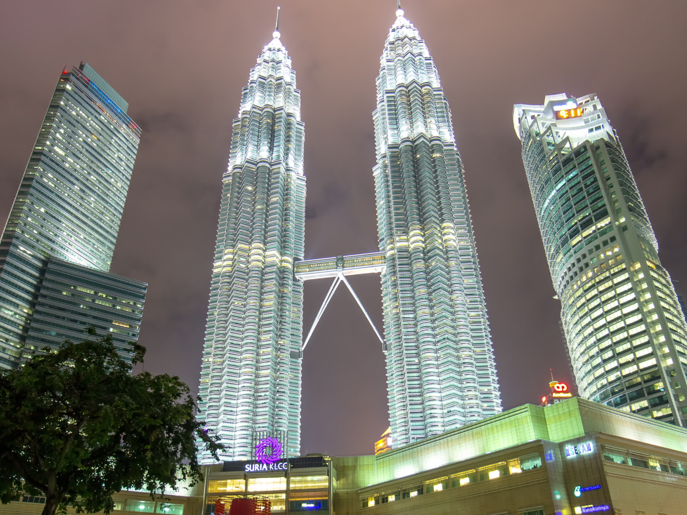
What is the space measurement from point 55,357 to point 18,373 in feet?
8.94

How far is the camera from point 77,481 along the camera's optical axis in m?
42.2

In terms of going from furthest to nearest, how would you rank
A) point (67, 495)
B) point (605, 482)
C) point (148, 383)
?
point (605, 482) > point (67, 495) > point (148, 383)

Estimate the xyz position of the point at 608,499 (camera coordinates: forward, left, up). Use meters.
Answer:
(75.61, -34.27, -31.48)

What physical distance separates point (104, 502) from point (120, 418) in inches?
301

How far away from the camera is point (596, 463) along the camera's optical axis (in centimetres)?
7836

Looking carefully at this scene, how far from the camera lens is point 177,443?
4667cm

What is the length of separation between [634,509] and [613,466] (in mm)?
5787

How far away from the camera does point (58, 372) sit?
43.6m

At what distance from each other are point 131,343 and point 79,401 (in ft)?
25.6

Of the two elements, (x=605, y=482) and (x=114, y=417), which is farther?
(x=605, y=482)

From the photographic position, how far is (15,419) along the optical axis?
41.5 meters

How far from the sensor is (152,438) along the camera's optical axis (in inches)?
1677

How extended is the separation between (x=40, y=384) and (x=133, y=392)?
6561mm

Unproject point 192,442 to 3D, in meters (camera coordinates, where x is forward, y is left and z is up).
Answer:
(47.50, 12.43, -15.27)

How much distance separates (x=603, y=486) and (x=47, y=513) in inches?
2632

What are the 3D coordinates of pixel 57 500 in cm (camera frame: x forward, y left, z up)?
(4133, 2054, -1745)

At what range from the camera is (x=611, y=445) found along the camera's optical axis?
80.3 m

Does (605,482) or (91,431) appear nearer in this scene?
(91,431)

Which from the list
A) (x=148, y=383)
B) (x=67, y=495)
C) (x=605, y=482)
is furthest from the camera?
(x=605, y=482)

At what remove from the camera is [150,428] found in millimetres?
44154

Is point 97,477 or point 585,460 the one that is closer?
point 97,477

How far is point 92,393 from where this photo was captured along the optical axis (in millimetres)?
43043
